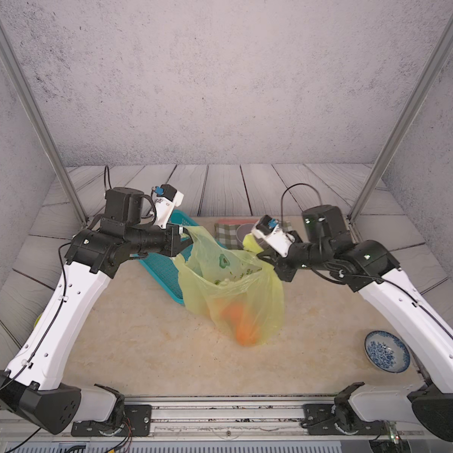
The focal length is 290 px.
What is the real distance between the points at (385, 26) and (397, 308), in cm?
76.7
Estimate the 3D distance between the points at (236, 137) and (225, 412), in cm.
85.3
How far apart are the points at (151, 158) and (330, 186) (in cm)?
72.1
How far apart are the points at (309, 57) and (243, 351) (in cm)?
87.6
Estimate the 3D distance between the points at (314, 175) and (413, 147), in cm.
31.5
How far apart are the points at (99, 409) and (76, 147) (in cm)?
83.5
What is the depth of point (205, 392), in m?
0.798
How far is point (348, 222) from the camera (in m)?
1.239
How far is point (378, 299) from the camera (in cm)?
45.0
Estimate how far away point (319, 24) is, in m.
0.754
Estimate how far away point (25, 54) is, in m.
0.799
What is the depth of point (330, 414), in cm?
74.4
